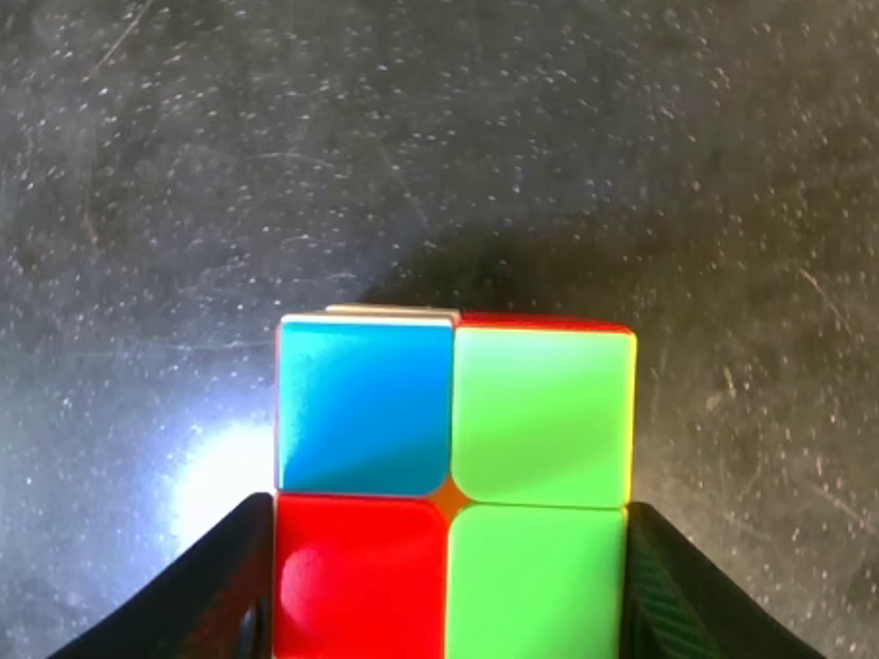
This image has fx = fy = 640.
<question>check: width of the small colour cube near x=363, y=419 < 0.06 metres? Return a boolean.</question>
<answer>true</answer>
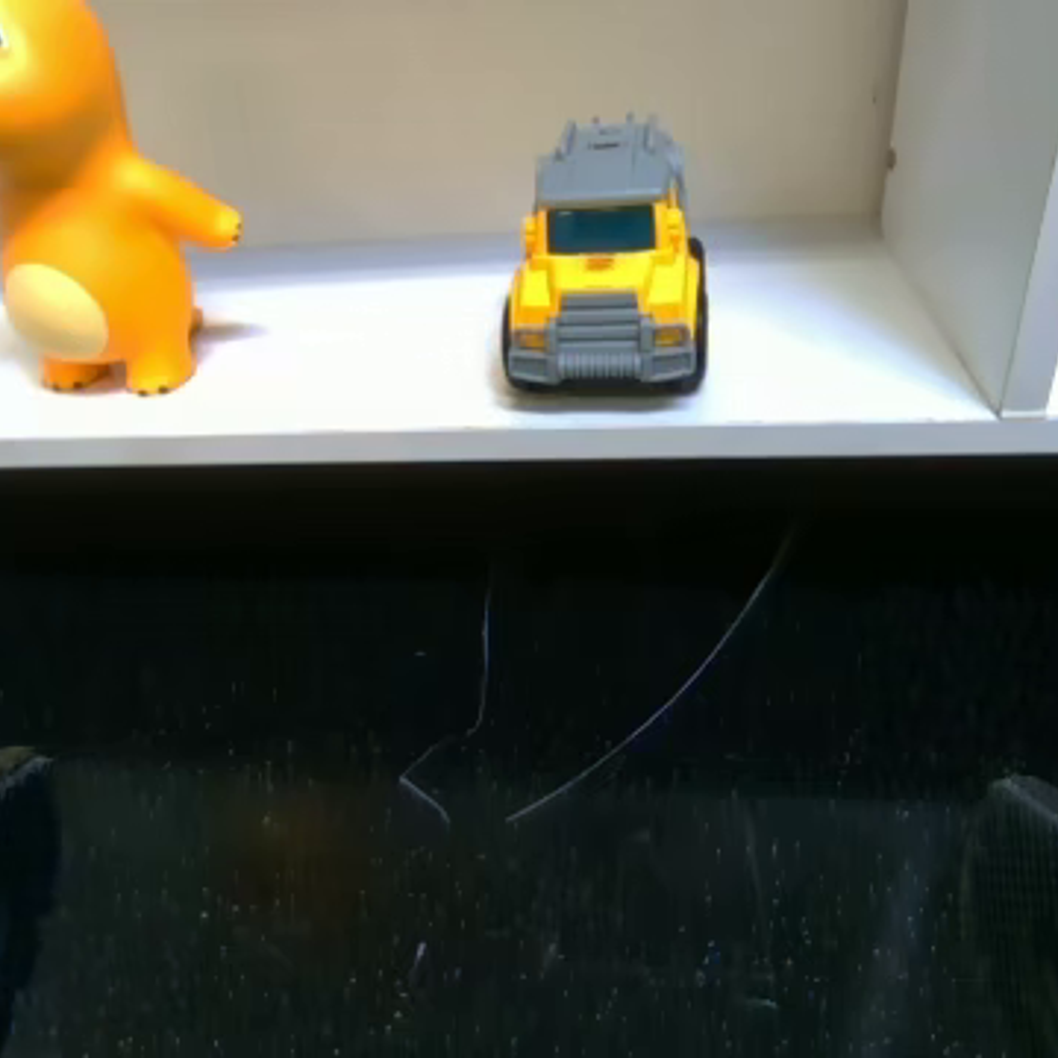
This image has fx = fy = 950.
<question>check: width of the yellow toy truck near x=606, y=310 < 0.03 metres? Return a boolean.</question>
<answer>false</answer>
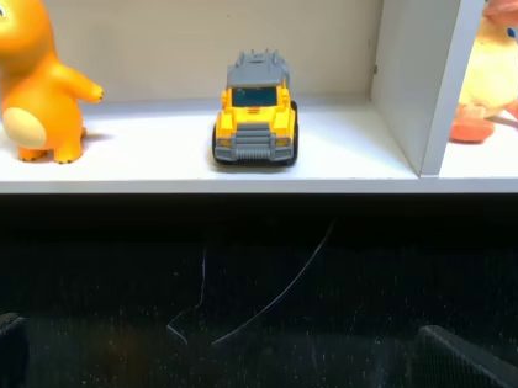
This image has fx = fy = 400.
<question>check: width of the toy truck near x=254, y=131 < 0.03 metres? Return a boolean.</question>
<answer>false</answer>
